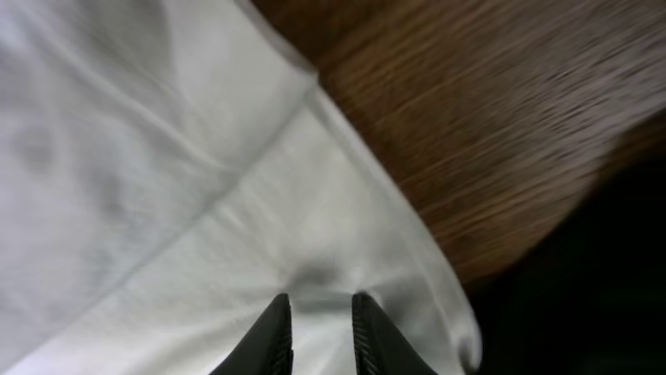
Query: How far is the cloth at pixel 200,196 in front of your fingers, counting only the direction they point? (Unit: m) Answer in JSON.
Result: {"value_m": 0.007}
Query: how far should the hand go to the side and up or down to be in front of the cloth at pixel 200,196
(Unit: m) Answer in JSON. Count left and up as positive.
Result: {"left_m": 0.034, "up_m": 0.032}
